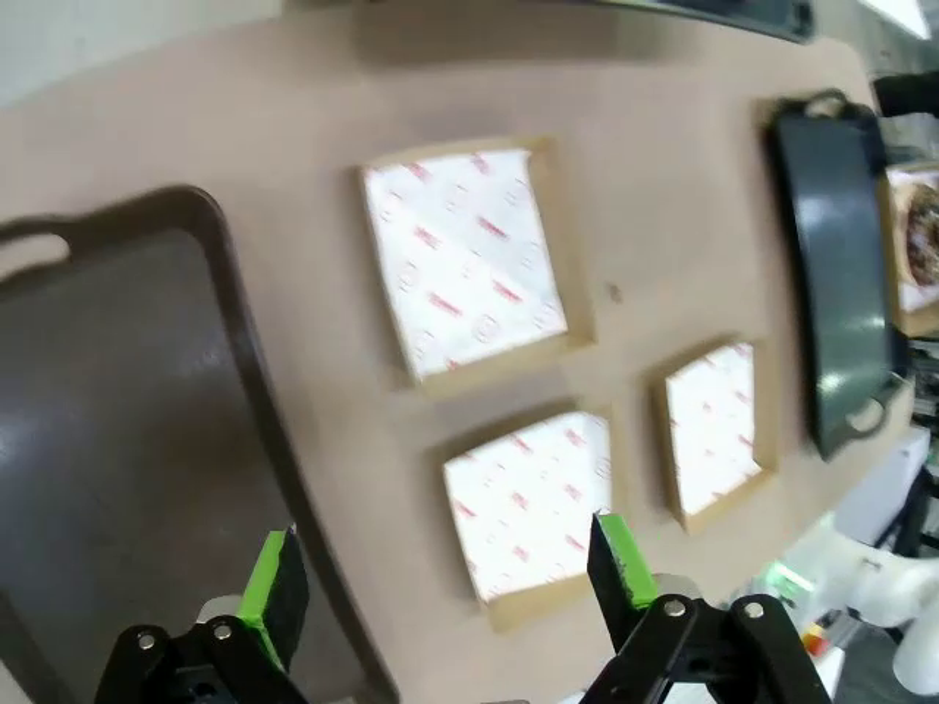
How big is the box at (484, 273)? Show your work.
Actual size: about 16.1 cm
Edges: (450, 144), (511, 375)
Size in the image = sqrt((511 - 450)^2 + (375 - 144)^2) = 239 px
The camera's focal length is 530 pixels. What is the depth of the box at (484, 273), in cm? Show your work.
Depth = focal length * actual size / size in the image = 530 * 16.1 / 239 = 35.7 cm
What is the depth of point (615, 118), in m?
0.39
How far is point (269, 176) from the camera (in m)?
0.30
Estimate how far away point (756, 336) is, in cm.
46.5
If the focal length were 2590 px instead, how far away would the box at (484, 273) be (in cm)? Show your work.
Depth = focal length * actual size / size in the image = 2590 * 16.1 / 239 = 174.5 cm
